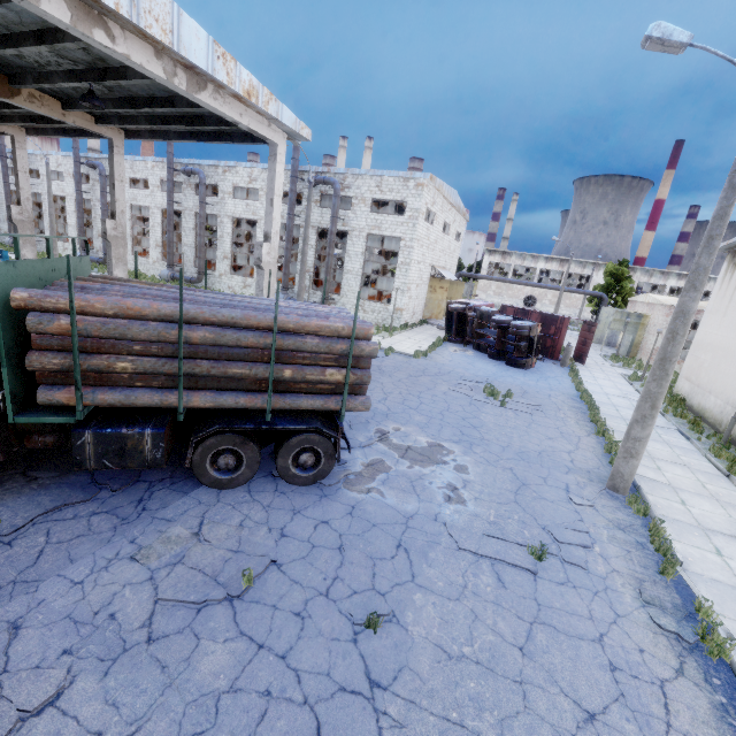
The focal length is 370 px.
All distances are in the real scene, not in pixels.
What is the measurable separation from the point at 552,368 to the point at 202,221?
31523mm

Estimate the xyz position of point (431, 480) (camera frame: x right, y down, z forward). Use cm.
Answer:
(154, 270, 886)

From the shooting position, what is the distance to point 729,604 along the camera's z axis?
643 cm

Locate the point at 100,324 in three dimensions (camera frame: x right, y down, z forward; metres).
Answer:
(-4.14, -0.67, 5.69)

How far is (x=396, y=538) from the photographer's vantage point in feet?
22.2

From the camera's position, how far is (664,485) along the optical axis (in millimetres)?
10344

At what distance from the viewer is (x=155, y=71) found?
7043 mm

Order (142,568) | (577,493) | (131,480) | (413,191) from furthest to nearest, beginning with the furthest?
(413,191), (577,493), (131,480), (142,568)

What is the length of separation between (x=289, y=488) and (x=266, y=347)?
10.3 ft

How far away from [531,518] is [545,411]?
823 centimetres

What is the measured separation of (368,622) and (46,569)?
4567 millimetres

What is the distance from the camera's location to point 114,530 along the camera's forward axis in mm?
6000

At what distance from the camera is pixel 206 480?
23.7ft

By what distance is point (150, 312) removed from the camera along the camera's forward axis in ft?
19.1

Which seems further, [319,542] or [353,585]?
[319,542]

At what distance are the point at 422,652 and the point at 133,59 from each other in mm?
10705

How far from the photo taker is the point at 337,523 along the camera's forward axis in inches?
273

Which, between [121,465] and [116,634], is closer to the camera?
[116,634]

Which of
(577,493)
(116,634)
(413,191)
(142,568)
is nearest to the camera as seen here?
(116,634)

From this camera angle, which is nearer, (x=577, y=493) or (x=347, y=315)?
(x=347, y=315)

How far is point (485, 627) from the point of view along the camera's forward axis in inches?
209

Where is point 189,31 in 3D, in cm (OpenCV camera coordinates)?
(-342, -643, 704)

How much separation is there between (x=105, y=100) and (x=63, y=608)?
42.2 feet
